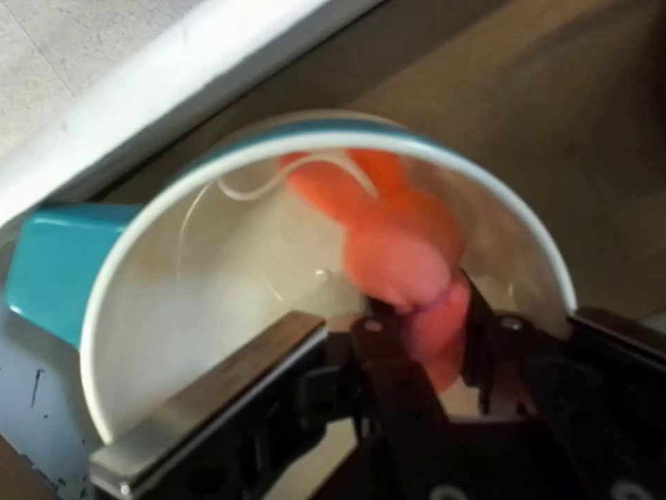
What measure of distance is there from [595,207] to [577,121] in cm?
3.1

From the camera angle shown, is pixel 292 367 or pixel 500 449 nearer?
pixel 500 449

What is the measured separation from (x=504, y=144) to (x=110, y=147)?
120 mm

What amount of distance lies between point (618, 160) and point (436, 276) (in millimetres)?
78

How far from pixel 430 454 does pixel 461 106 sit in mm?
120

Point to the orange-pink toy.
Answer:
[402,242]

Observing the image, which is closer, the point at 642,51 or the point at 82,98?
the point at 82,98

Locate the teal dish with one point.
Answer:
(149,313)

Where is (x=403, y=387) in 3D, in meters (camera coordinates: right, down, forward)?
(0.013, 0.025, 0.093)

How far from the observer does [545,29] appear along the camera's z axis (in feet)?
0.500

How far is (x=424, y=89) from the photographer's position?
0.163 meters

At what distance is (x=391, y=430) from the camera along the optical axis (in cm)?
8.1

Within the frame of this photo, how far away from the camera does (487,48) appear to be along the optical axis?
156 mm

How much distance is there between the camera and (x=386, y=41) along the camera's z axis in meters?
0.159

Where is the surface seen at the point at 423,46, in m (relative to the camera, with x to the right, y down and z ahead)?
(0.028, -0.063, 0.158)

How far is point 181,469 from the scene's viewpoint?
8.2cm

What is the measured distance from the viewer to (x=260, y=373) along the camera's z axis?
0.340 feet

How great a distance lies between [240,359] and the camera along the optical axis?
0.110 metres

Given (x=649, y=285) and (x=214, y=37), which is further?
(x=649, y=285)
